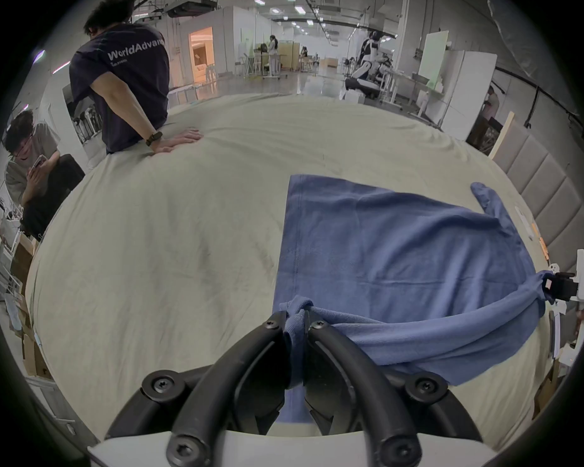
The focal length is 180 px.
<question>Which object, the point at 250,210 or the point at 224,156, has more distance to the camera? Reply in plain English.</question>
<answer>Out of the point at 250,210 and the point at 224,156, the one further from the camera is the point at 224,156.</answer>
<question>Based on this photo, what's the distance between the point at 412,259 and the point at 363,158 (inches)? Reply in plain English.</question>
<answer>As the crow flies, the point at 412,259 to the point at 363,158 is 8.8in.</answer>
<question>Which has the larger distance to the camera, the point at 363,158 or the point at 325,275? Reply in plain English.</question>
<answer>In terms of distance to the camera, between the point at 363,158 and the point at 325,275 the larger belongs to the point at 363,158.</answer>
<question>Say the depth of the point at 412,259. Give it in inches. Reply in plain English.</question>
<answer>The distance from the camera to the point at 412,259 is 7.5in.</answer>
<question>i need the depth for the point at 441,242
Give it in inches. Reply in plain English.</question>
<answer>Relative to the camera, the point at 441,242 sits at a depth of 8.0in.</answer>
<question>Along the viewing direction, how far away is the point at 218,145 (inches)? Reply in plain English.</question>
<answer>The range from the camera to the point at 218,145 is 13.4in.</answer>
